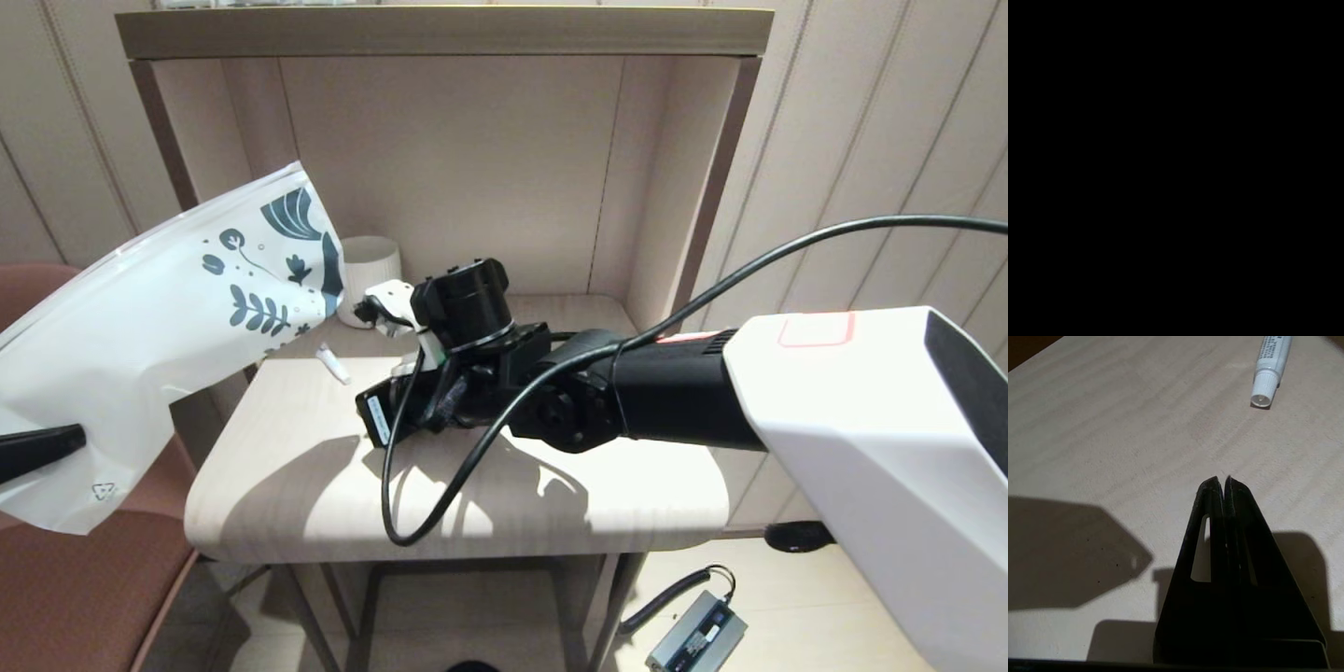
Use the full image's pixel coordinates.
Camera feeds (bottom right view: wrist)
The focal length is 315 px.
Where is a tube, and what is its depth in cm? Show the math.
Location: (1270, 366)
Edges: (1257, 359), (1285, 366)
Size in pixels = √((1285 - 1257)² + (366 - 359)²) = 29 px
True size ≈ 1.2 cm
Depth = focal length · true size / size in pixels = 315 · 1.2 / 29 = 13.0 cm
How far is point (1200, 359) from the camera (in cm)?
15.1
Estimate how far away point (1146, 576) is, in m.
0.119
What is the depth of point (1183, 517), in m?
0.124
